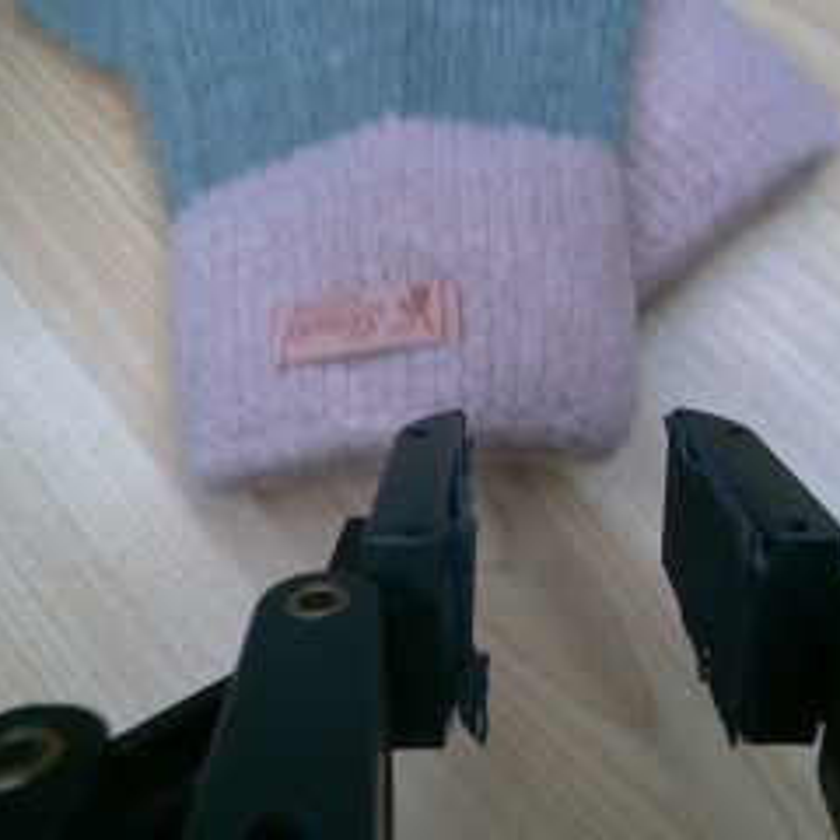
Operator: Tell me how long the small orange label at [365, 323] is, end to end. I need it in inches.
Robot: Approx. 1.3 inches.
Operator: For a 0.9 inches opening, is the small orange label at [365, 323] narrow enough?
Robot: Yep.
